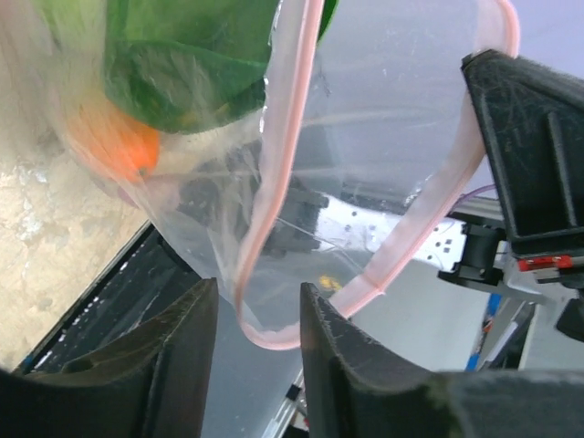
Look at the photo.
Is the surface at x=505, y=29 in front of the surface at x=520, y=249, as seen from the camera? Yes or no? yes
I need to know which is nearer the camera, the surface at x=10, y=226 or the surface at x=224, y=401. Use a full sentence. Between the surface at x=10, y=226 and the surface at x=224, y=401, the one closer to the camera is the surface at x=10, y=226.
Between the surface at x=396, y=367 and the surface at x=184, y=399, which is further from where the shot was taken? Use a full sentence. When the surface at x=184, y=399 and the surface at x=396, y=367 are compared by camera distance, the farther is the surface at x=184, y=399.
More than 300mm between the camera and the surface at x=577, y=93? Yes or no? no
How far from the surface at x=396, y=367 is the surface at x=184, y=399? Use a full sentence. Going straight from the surface at x=184, y=399 to the surface at x=396, y=367 covers 51mm.
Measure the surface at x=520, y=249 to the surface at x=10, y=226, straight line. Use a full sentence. A straight line from the surface at x=520, y=249 to the surface at x=10, y=226 would be 365mm long.
